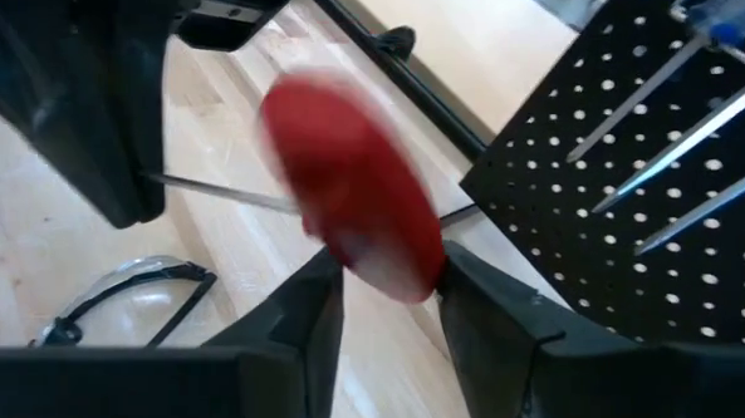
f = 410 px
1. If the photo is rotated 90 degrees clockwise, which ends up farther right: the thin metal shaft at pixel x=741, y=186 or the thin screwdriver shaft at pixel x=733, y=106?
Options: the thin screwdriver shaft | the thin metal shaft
the thin screwdriver shaft
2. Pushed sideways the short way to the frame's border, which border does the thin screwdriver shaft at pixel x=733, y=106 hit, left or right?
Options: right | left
right
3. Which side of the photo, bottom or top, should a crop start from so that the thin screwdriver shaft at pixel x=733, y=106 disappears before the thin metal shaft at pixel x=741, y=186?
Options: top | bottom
top
